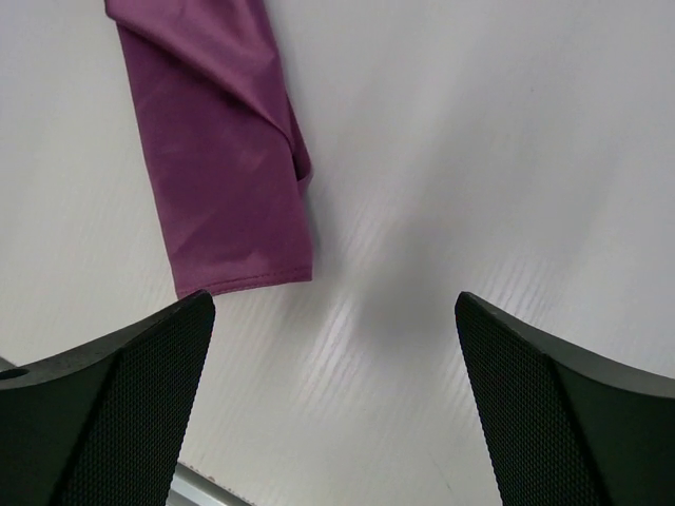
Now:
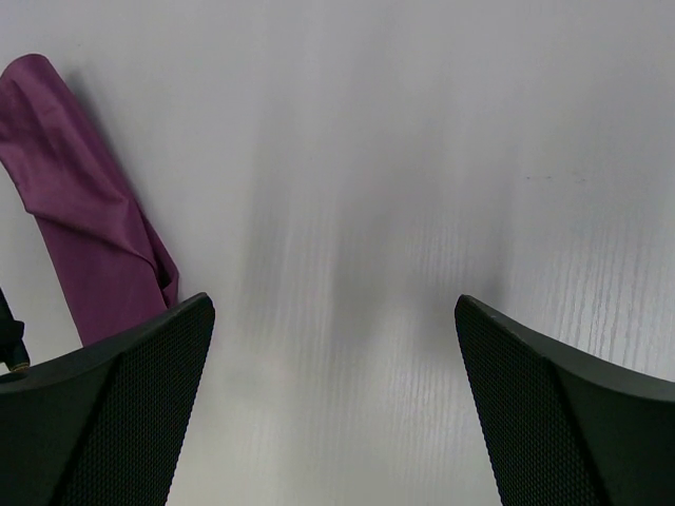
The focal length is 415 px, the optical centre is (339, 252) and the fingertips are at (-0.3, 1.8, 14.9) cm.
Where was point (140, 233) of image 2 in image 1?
[281, 100]
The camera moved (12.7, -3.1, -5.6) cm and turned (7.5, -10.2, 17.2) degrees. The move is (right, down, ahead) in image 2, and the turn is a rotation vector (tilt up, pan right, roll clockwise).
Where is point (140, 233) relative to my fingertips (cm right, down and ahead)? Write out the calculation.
In image 1: (281, 100)
Lens distortion: small
With the camera's turn undone = (281, 100) rotated by (-7.5, 10.2, -17.2) degrees = (323, 172)
Parallax in x = 323 - 140 = 183 px
Pixels from centre = 323 - 339 = -16 px
Depth = (focal length * move right - pixels from centre * move ahead) / parallax = (415 * 12.7 - (-16) * (-5.6)) / 183 = (5270.5 - 89.6) / 183 = 5180.9 / 183 = 28.3 cm
Right of the camera = (x - centre x) * depth / focal length = (140 - 339) * 28.3 / 415 = -13.6 cm
Down from the camera = (y - centre y) * depth / focal length = (233 - 252) * 28.3 / 415 = -1.3 cm
Offset = (right, down, depth) - fingertips = (-13.6, -1.3, 28.3) - (-0.3, 1.8, 14.9) = (-13.3, -3.1, 13.4) cm
If I closed now, would that point be between the fingertips? no
